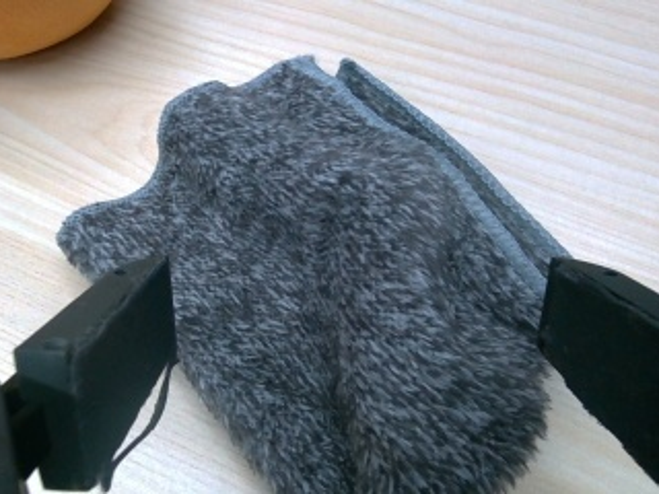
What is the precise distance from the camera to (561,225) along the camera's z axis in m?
0.172

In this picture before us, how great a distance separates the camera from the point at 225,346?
0.455 feet

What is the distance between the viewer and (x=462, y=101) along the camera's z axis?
196 millimetres

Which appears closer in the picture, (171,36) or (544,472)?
(544,472)

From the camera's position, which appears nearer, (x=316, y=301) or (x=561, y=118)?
(x=316, y=301)

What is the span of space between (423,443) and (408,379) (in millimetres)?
15

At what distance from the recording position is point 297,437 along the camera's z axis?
12.8 cm

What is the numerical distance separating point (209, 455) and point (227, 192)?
0.085m

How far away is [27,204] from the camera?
6.86 inches

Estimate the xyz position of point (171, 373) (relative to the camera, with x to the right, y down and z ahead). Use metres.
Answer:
(-0.053, 0.043, 0.149)

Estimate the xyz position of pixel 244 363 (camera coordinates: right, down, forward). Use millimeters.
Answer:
(-26, 36, 137)

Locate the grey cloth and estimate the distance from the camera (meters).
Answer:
(344, 299), 0.126 meters

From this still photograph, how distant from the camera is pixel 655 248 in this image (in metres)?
0.169

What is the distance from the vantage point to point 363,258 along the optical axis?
12.7cm

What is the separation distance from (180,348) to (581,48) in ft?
0.709

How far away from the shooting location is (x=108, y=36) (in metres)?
0.211

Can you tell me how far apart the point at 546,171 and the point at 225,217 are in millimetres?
128

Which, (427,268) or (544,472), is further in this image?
(544,472)
